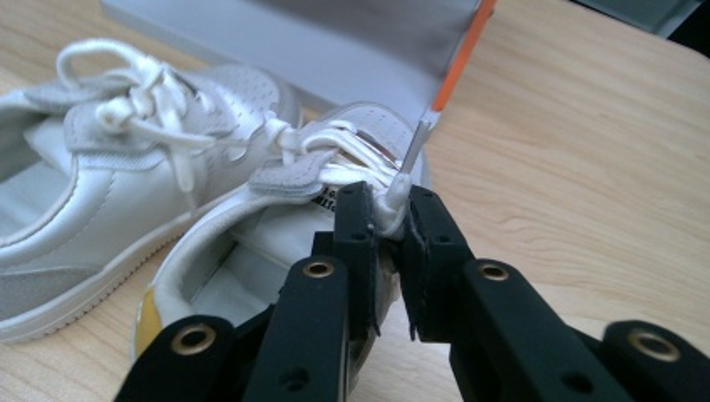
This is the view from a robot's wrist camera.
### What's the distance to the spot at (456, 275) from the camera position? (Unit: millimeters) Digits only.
75

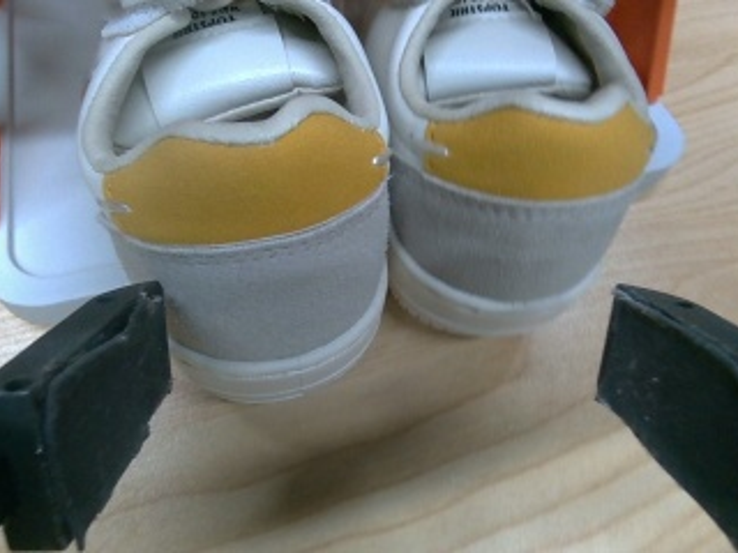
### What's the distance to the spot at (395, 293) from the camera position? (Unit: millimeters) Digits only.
139

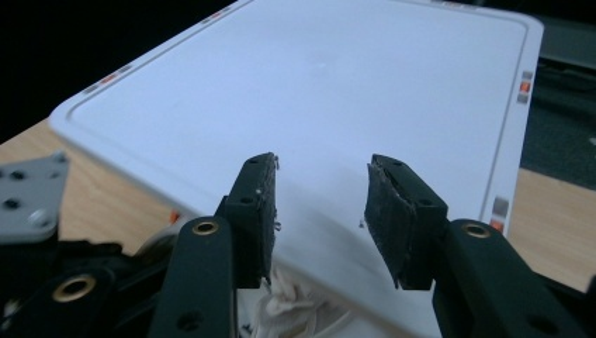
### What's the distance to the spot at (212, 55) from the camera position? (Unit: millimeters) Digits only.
221

